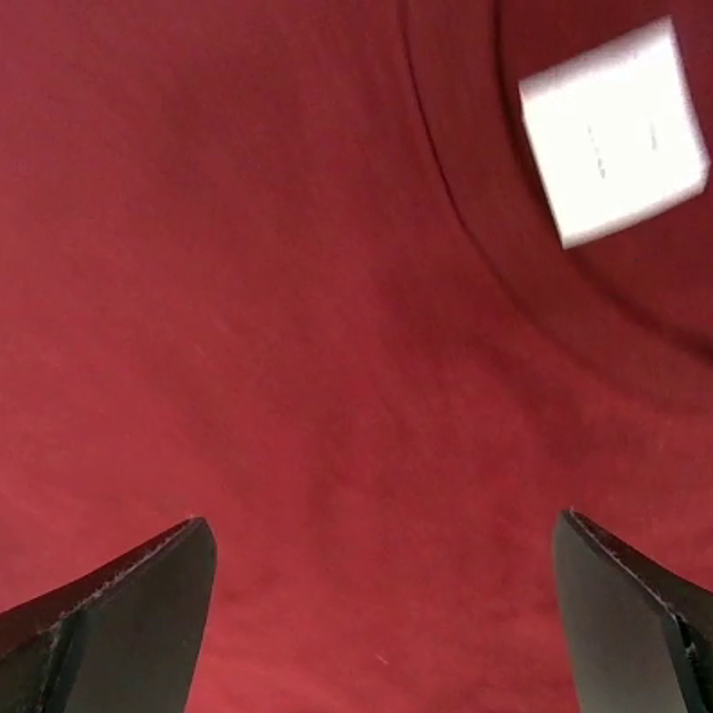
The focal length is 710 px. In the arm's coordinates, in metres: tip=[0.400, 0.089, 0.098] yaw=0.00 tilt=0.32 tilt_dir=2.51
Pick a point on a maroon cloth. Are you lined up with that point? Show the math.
Maroon cloth: pixel (175, 259)
Where the gripper would land: (452, 352)
Gap right in the image ≈ -0.083 m
Gap up in the image ≈ 0.020 m
Image right, in the arm's axes = (cos(yaw), sin(yaw)) = (cos(0.00), sin(0.00)) = (1.000, 0.000)
Image up, in the arm's axes = (-sin(yaw), cos(yaw)) = (0.000, 1.000)
Move = gap right * image right + gap up * image up = -0.083 * (1.000, 0.000) + 0.020 * (0.000, 1.000) = (-0.083, 0.020) m
Goal = tip + move = (0.400, 0.089) + (-0.083, 0.020) = (0.317, 0.109) m
Distance to move = sqrt((-0.083)^2 + 0.020^2) = 0.085 m
Lined up (within 0.02 m)? 0.085 >= 0.02, so no
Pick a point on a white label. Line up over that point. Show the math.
White label: pixel (609, 115)
Where the gripper would land: (452, 352)
Gap right in the image ≈ 0.033 m
Gap up in the image ≈ 0.066 m
Image right, in the arm's axes = (cos(yaw), sin(yaw)) = (cos(0.00), sin(0.00)) = (1.000, 0.000)
Image up, in the arm's axes = (-sin(yaw), cos(yaw)) = (0.000, 1.000)
Move = gap right * image right + gap up * image up = 0.033 * (1.000, 0.000) + 0.066 * (0.000, 1.000) = (0.033, 0.066) m
Goal = tip + move = (0.400, 0.089) + (0.033, 0.066) = (0.433, 0.155) m
Distance to move = sqrt(0.033^2 + 0.066^2) = 0.074 m
Lined up before moving (within 0.02 m)? 0.074 >= 0.02, so no
